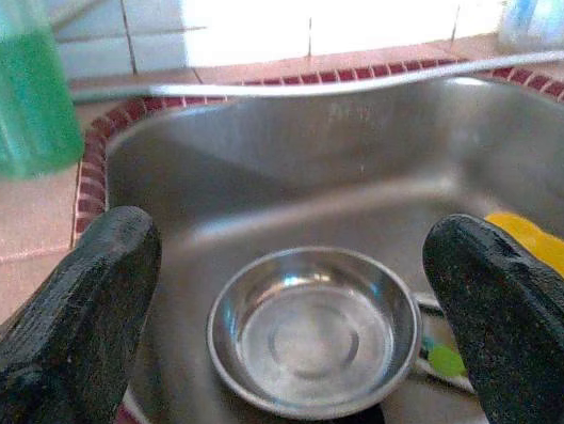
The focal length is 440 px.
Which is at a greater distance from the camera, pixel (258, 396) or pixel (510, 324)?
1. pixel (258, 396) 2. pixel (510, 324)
1
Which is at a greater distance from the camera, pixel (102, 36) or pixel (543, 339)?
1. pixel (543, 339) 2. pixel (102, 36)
2
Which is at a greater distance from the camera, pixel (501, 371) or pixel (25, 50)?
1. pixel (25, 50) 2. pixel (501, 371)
1
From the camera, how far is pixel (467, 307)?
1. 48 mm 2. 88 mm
2
